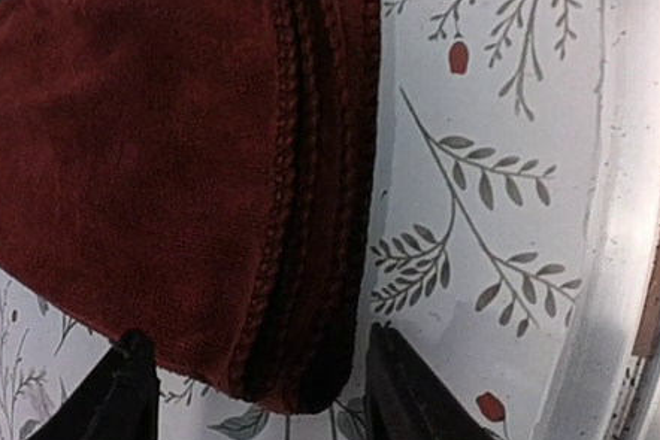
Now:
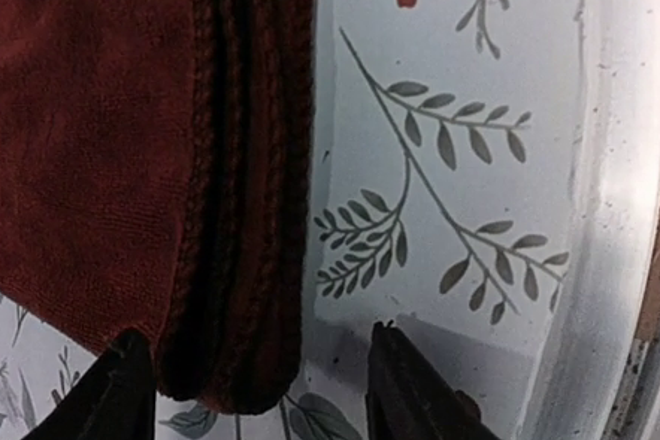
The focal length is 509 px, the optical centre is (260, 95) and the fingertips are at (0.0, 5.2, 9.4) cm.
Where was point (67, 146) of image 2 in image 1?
[140, 174]
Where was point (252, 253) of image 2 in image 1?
[318, 275]
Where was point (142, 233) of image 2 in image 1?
[216, 255]
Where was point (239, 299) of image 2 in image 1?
[304, 314]
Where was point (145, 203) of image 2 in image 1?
[221, 229]
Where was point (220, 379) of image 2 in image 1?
[286, 382]
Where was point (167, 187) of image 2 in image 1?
[246, 216]
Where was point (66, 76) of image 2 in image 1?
[141, 110]
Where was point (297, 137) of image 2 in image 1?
[363, 179]
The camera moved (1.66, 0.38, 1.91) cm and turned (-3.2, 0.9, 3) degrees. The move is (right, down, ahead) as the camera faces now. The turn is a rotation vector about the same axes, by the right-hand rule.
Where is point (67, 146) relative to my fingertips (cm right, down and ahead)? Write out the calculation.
Same point in image 1: (140, 174)
Lens distortion: too large to triangulate
Estimated depth ~ 14.7 cm
Right of the camera ~ -5.9 cm
Down from the camera ~ 1.6 cm
Offset = (right, down, depth) - fingertips = (-5.9, 1.6, 14.7) - (0.0, 5.2, 9.4) = (-5.9, -3.6, 5.3) cm
Between the fingers? no
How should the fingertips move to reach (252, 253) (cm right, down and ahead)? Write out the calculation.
Same point in image 1: (318, 275)
Lens distortion: small
With the camera's turn undone = (318, 275) rotated by (3.2, -0.9, -3) degrees = (317, 240)
Parallax in x = 317 - 252 = 65 px
Pixels from centre = 317 - 260 = 57 px
Depth = (focal length * move right - pixels from centre * move ahead) / parallax = (509 * 1.66 - 57 * 1.91) / 65 = (844.94 - 108.87) / 65 = 736.07 / 65 = 11.3 cm
Right of the camera = (x - centre x) * depth / focal length = (252 - 260) * 11.3 / 509 = -0.2 cm
Down from the camera = (y - centre y) * depth / focal length = (253 - 95) * 11.3 / 509 = 3.5 cm
Offset = (right, down, depth) - fingertips = (-0.2, 3.5, 11.3) - (0.0, 5.2, 9.4) = (-0.2, -1.7, 1.9) cm
Between the fingers? no
